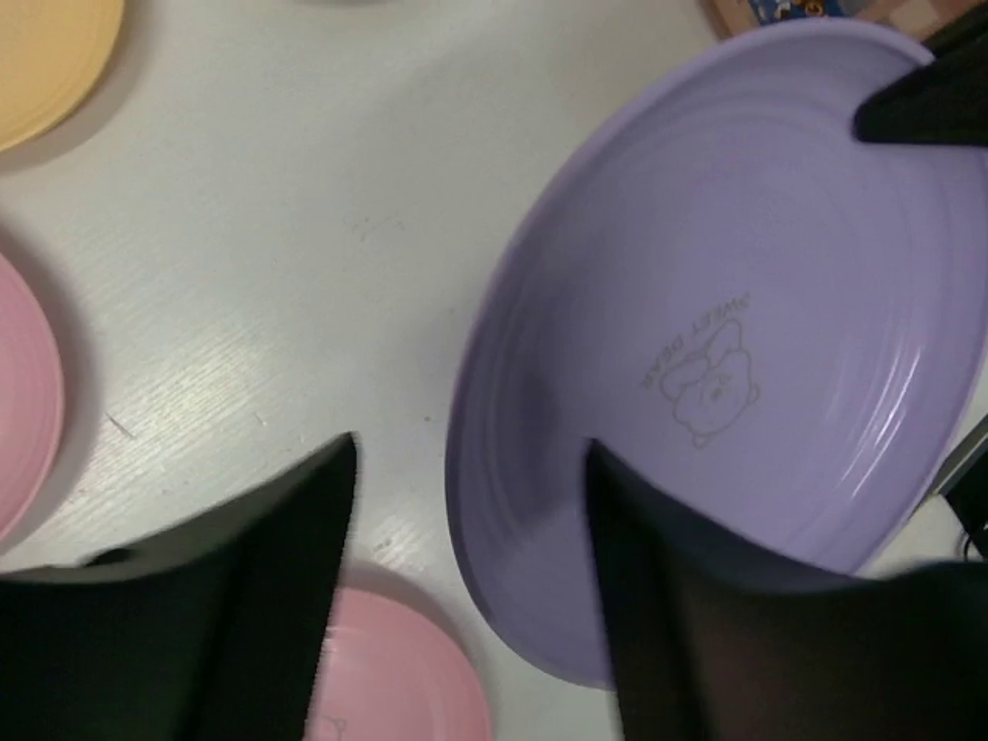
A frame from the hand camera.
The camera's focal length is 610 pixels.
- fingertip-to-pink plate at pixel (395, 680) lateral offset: 4.9 centimetres left
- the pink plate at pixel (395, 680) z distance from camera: 34.5 centimetres
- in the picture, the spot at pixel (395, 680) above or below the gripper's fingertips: below
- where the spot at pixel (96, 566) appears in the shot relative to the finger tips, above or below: below
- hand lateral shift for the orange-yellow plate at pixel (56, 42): 21.0 centimetres left
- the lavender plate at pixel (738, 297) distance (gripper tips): 9.8 centimetres
